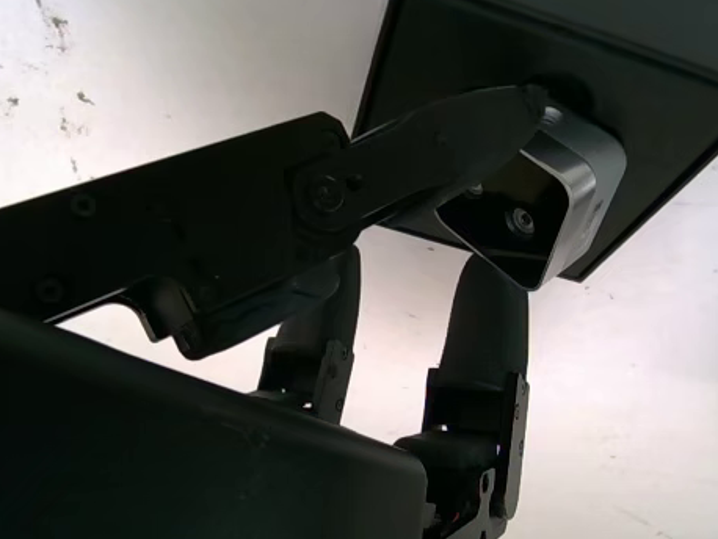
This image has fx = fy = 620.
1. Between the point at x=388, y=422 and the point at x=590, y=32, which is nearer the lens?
point at x=590, y=32
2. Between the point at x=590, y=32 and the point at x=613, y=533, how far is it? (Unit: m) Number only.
0.533
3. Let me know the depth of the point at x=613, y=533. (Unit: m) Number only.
0.537
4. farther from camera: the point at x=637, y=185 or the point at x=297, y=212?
point at x=637, y=185
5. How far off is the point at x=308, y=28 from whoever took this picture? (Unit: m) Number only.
0.186
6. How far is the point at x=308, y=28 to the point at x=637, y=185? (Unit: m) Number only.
0.104
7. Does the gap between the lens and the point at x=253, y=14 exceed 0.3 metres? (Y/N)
N
